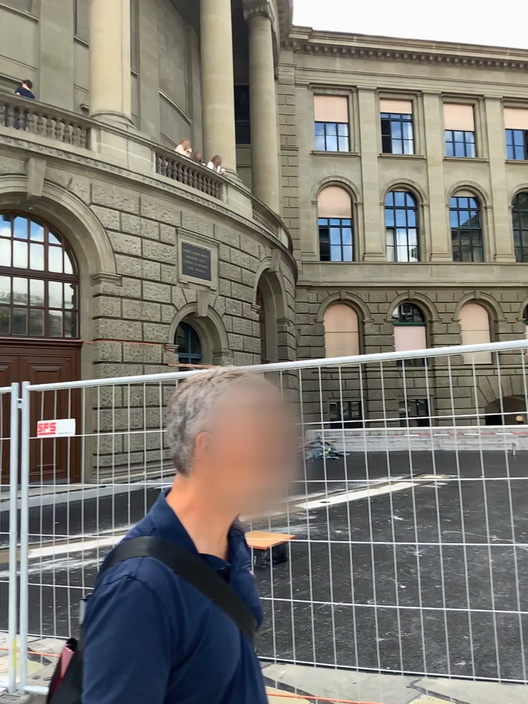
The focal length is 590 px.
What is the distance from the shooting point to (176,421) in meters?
1.09

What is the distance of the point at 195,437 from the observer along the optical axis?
42.5 inches

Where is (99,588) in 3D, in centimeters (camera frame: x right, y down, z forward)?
(-27, 38, 94)

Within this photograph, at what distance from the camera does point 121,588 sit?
3.02ft

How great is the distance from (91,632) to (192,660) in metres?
0.19

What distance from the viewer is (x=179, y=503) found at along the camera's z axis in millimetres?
1092

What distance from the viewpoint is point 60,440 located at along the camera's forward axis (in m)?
3.53

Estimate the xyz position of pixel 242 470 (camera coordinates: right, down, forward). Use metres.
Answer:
(-0.04, 0.22, 1.09)

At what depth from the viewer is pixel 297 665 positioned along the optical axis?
3.86 metres

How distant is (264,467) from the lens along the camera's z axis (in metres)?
1.11

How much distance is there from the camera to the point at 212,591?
1.11m

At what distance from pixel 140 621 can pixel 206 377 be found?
17.1 inches

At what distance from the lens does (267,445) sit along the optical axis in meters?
1.13

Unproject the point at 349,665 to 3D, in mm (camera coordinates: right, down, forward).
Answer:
(539, 2020, 3748)
